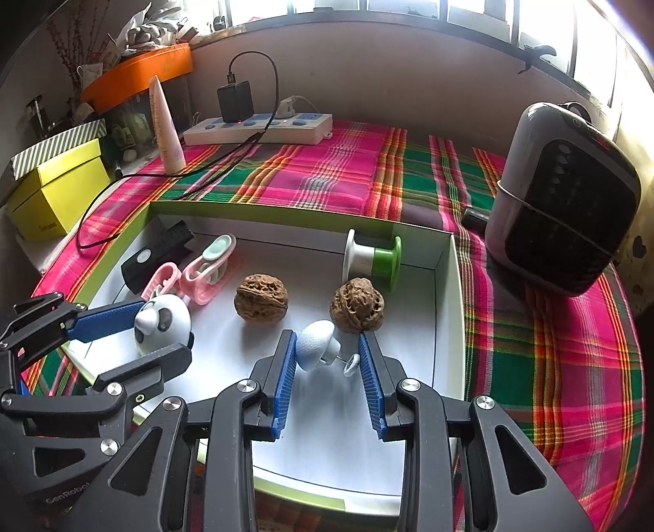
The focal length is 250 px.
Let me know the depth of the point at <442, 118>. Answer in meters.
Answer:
approx. 0.348 m
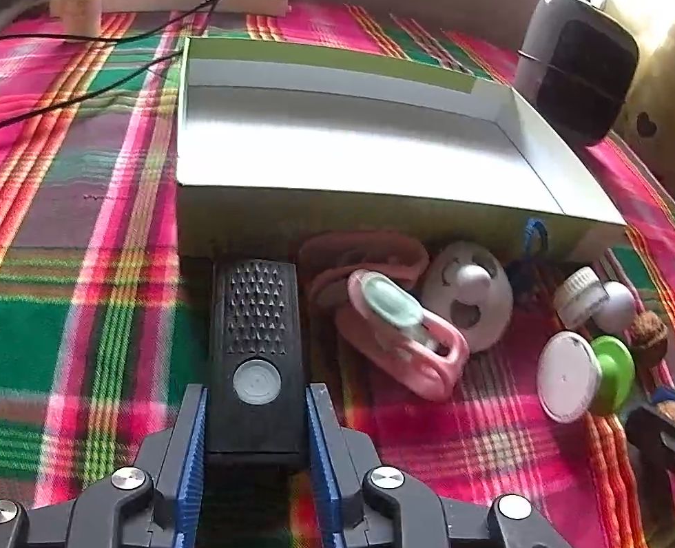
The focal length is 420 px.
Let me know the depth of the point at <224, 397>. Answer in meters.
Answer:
approx. 0.105 m
